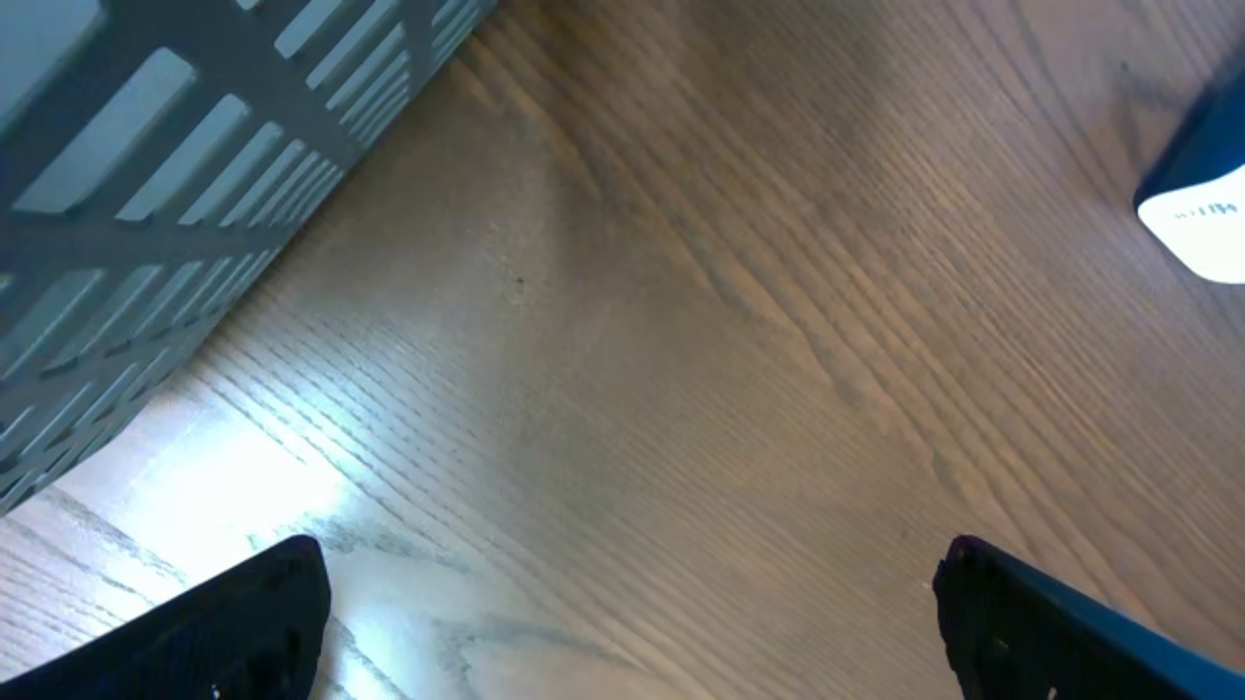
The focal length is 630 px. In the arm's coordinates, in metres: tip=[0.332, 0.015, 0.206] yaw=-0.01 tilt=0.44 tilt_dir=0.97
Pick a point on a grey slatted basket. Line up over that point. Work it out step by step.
Grey slatted basket: pixel (176, 135)
Going straight down, the gripper lands at: (509, 378)
Offset right in the picture ≈ -0.072 m
Offset up in the picture ≈ 0.069 m
Picture right, in the arm's axes = (cos(yaw), sin(yaw)) = (cos(-0.01), sin(-0.01)) = (1.000, -0.010)
Picture up, in the arm's axes = (-sin(yaw), cos(yaw)) = (0.010, 1.000)
Move = offset right × picture right + offset up × picture up = -0.072 × (1.000, -0.010) + 0.069 × (0.010, 1.000) = (-0.071, 0.070) m
New position = tip + move = (0.332, 0.015) + (-0.071, 0.070) = (0.261, 0.085) m
Distance to move = √((-0.071)² + 0.070²) = 0.100 m
Already lined up (within 0.02 m)? 0.100 ≥ 0.02, so no
